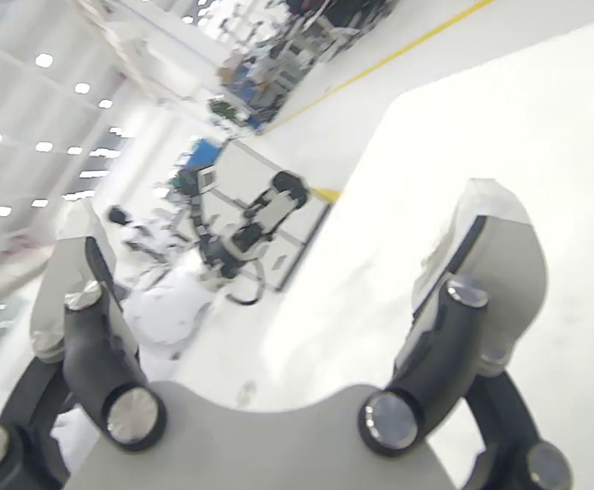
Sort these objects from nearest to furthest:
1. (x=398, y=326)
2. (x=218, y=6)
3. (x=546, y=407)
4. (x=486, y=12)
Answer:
(x=546, y=407) → (x=398, y=326) → (x=486, y=12) → (x=218, y=6)

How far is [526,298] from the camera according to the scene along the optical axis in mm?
96

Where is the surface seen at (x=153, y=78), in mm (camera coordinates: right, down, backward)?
(-2589, -3013, -5740)

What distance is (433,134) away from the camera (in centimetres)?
55.8

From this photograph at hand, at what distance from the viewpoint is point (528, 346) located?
30.3 centimetres

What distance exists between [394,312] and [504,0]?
256.4 centimetres

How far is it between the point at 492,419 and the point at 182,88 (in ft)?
22.128

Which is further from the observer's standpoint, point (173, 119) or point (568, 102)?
point (173, 119)

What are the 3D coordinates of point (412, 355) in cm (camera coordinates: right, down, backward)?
(2.7, 2.6, -9.1)

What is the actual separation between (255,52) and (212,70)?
3.430ft

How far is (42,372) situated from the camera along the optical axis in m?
0.086

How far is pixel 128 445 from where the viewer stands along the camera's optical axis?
64 mm

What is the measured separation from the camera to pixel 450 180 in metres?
0.477

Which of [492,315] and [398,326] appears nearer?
[492,315]

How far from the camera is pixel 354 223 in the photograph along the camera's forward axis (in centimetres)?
64.6

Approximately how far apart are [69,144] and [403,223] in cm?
706.7

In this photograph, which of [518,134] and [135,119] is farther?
[135,119]

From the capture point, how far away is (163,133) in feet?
20.704

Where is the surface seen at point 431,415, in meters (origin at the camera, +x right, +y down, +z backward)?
(0.027, 0.034, -0.080)

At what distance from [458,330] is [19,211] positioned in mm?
7497

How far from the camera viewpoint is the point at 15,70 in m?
3.900

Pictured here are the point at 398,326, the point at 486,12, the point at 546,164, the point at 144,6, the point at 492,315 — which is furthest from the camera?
the point at 144,6
